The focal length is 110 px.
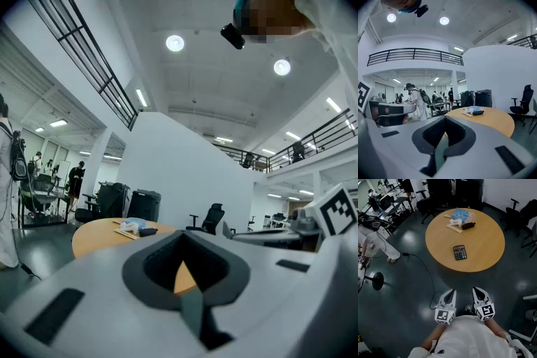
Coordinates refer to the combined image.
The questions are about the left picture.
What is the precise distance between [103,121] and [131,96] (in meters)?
3.585

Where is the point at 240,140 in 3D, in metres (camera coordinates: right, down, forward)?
(4.563, -2.871, 6.943)

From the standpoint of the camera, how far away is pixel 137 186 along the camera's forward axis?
2670mm

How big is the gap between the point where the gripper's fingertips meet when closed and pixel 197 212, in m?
2.506

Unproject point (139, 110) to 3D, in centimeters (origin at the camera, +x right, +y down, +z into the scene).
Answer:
(-145.4, -254.4, 339.4)

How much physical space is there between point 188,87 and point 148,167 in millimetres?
4419

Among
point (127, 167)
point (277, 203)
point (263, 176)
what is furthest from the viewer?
point (277, 203)

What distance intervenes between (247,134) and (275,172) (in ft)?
12.772

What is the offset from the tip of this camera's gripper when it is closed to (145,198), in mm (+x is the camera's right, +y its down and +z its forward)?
(-649, 308, 1811)

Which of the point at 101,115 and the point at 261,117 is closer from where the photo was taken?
the point at 101,115

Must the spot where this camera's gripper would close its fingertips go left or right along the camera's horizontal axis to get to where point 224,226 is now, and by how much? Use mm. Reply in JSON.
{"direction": "right", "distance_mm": 832}

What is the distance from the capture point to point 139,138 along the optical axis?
2960 mm

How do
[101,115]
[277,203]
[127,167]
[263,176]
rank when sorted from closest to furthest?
[101,115], [127,167], [263,176], [277,203]

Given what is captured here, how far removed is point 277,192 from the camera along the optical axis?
5.051 metres

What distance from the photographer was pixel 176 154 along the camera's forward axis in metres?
2.786

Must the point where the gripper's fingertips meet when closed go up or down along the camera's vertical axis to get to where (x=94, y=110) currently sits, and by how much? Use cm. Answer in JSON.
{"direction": "up", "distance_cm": 144.1}

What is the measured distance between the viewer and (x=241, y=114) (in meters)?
4.730

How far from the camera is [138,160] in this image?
2819 mm

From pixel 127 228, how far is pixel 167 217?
1.822m

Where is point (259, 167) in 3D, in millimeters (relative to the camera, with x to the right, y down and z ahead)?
(3726, -506, 4173)

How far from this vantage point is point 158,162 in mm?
2771

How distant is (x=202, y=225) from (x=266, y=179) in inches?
147.23

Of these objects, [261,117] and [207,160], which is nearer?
[207,160]

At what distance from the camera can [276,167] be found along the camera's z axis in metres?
4.074

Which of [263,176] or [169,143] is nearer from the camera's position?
[169,143]

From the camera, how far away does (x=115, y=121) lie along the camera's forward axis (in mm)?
2270

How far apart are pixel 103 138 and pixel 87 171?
2.733 feet
